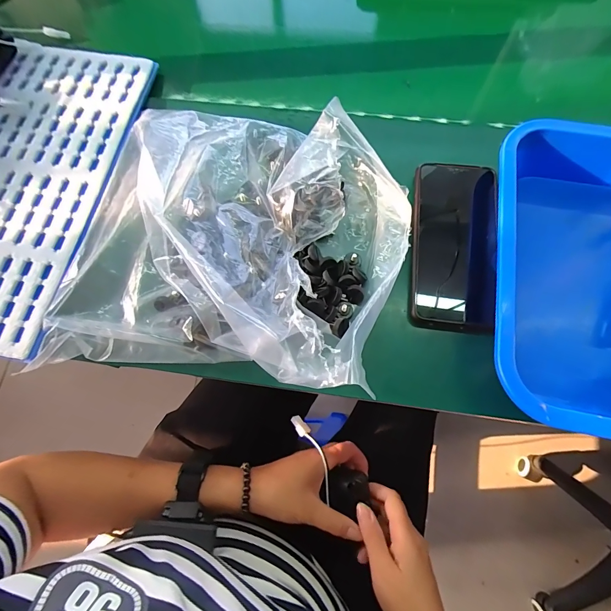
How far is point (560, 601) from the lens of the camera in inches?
31.30

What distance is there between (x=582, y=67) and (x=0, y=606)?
2.978ft

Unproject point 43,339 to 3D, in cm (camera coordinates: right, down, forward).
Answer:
(-22.1, 2.9, 29.1)

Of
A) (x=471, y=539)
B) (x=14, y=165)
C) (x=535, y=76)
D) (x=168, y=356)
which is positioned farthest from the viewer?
(x=471, y=539)

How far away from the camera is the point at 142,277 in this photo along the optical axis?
1.008 ft

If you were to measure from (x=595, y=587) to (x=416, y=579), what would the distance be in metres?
0.812

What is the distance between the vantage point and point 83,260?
0.309 m

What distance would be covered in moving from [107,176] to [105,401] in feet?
4.865

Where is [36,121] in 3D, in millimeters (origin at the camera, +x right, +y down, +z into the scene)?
(-289, -197, 368)

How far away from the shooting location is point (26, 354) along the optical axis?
29.6 cm

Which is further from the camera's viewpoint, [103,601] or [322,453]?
[322,453]

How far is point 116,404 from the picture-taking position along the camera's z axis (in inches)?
62.01

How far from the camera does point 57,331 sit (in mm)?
294

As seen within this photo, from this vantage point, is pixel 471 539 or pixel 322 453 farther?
pixel 471 539

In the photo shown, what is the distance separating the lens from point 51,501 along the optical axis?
31.3 cm

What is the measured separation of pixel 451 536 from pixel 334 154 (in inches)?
40.54

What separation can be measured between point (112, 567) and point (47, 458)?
183 millimetres

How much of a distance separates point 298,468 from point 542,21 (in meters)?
0.727

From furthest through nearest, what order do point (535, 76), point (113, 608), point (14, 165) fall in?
point (535, 76) > point (14, 165) > point (113, 608)

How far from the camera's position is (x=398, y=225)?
0.314 meters

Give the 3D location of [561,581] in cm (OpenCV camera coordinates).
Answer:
(63.3, 68.1, 84.9)

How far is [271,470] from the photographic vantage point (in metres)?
0.356
